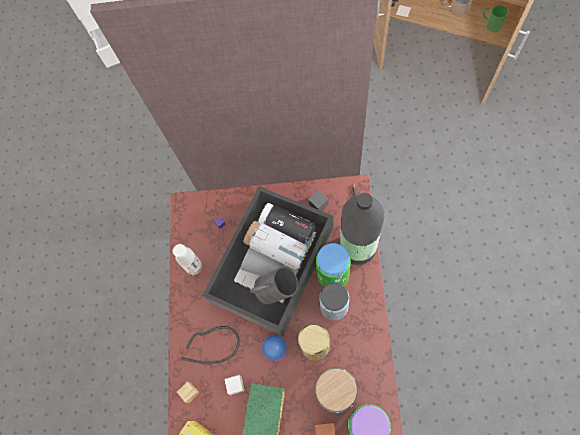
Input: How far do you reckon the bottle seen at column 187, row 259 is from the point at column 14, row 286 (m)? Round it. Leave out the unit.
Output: 1.4
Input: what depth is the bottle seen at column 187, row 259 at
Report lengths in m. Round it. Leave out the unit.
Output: 1.2
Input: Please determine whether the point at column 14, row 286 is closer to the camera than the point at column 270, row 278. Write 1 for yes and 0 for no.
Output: 0
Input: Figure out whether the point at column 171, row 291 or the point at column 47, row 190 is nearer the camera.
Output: point at column 171, row 291
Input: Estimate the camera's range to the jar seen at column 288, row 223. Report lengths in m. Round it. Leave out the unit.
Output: 1.3
